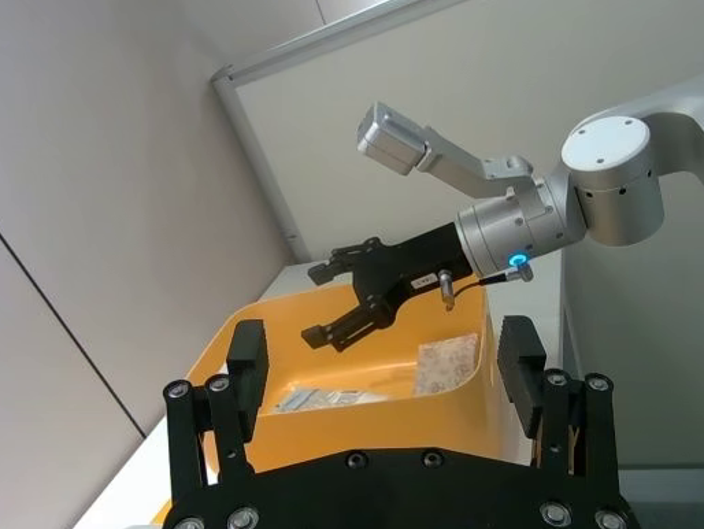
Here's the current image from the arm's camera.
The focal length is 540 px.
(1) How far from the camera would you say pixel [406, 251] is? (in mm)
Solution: 440 mm.
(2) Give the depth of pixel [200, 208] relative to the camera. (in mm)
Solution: 785 mm.
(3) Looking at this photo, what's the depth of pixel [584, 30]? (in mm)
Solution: 665 mm.
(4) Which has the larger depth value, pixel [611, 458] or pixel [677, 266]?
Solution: Pixel [677, 266].
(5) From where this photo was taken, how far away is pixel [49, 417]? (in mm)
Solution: 537 mm.
